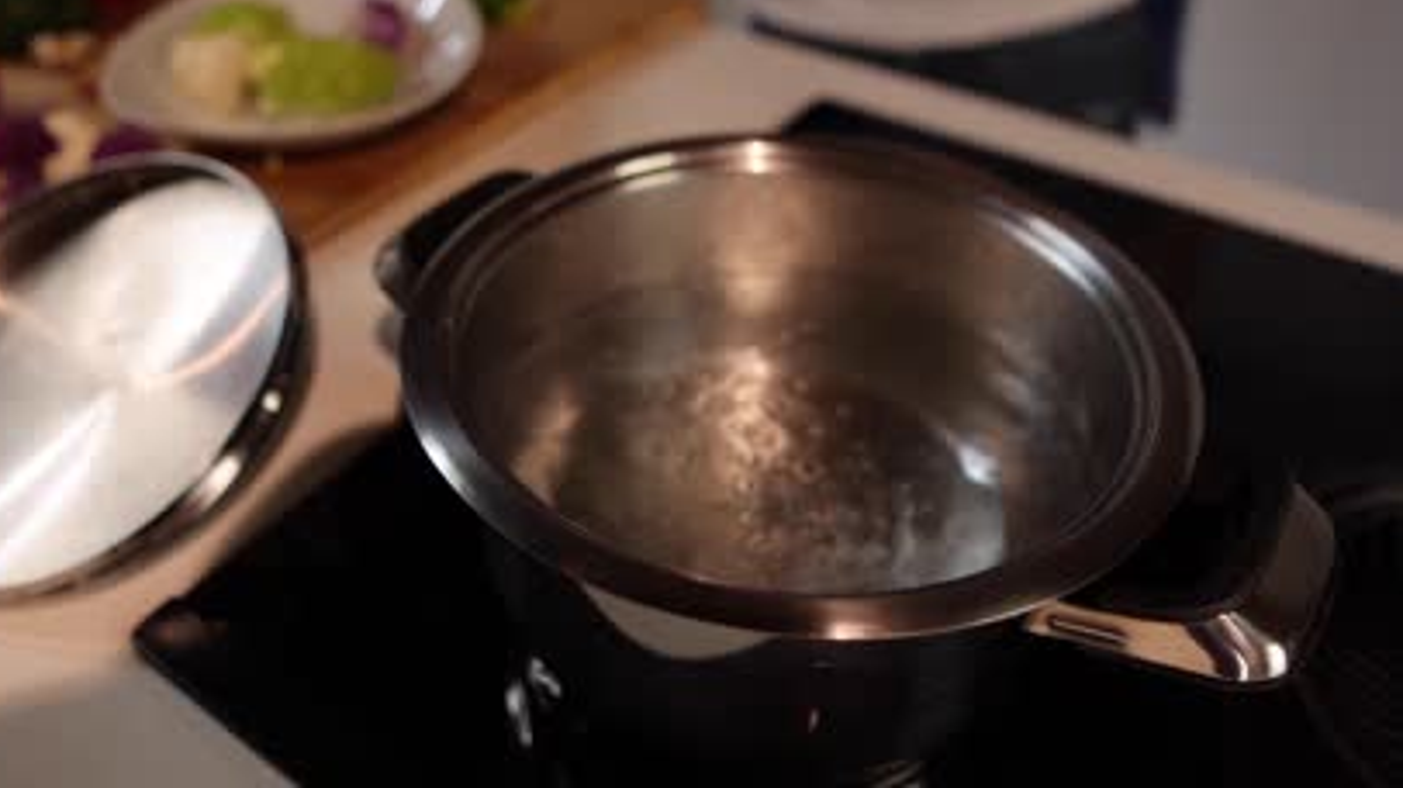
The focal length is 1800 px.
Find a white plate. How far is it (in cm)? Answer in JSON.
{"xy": [312, 15], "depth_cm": 97.0}
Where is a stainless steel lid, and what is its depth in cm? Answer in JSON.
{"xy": [77, 381], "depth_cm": 72.5}
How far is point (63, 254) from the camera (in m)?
0.78
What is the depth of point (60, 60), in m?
0.96
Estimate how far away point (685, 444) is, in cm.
70.0
